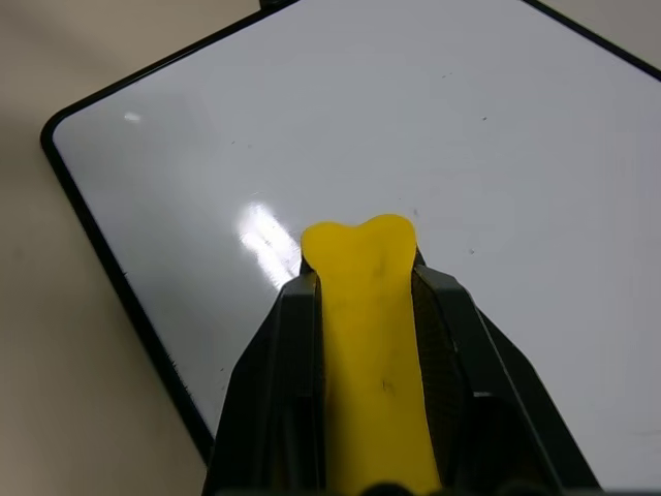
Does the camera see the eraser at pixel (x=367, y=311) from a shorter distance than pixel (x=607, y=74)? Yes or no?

yes

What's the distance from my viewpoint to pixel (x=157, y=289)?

0.12 m

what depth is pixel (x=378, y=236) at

0.10 m

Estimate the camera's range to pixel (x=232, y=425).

0.06 m

